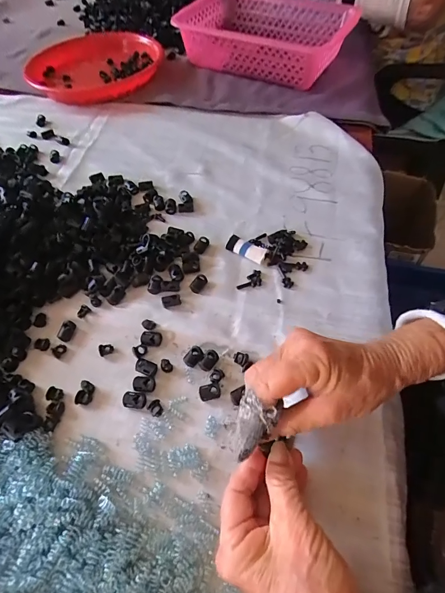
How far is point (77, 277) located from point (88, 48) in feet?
1.762

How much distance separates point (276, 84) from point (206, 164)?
0.208 m

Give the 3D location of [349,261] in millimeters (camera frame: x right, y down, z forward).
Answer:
(143, -40, 395)

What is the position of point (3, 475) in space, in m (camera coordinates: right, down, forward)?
(-0.167, 0.136, 0.266)

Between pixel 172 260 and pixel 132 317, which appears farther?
pixel 172 260

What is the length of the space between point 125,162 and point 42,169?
0.117m

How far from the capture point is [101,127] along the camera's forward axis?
0.566 metres

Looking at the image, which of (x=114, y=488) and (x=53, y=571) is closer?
(x=53, y=571)

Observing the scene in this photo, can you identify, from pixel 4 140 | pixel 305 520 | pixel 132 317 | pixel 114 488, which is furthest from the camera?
pixel 4 140

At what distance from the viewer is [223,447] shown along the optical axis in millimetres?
297

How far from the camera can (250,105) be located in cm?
54.8

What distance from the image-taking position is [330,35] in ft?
1.822

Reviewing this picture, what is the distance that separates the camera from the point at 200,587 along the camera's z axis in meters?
0.240

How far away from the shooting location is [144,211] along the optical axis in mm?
451

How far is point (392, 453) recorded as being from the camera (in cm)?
29.4

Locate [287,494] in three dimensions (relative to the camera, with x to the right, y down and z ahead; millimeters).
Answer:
(43, 130, 229)

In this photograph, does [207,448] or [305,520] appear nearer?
[305,520]

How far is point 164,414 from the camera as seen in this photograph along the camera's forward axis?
1.018 feet

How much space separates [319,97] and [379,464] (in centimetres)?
50.0

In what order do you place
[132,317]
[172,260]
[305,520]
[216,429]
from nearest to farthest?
1. [305,520]
2. [216,429]
3. [132,317]
4. [172,260]

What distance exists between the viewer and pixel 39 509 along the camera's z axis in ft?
0.832

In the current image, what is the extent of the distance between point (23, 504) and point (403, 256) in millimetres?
677

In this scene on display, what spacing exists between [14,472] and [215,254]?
278 mm
